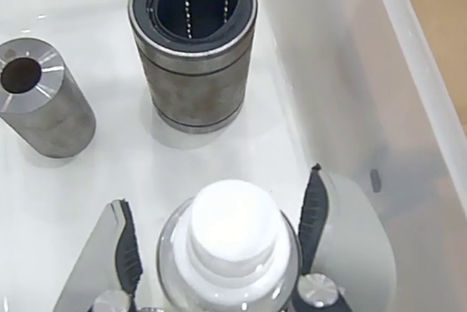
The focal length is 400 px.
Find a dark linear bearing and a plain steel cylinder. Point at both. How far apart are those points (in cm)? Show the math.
Dark linear bearing: at (194, 47), depth ~ 15.3 cm
Plain steel cylinder: at (35, 99), depth ~ 16.8 cm
Gap in the image plane ~ 7.0 cm
Depth gap = 16.8 - 15.3 = 1.5 cm
Total distance = sqrt(gap in the image plane**2 + depth gap**2) = sqrt(7.0**2 + 1.5**2) = 7.2 cm
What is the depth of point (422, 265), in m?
0.136
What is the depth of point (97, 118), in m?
0.221
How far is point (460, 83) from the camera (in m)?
0.228
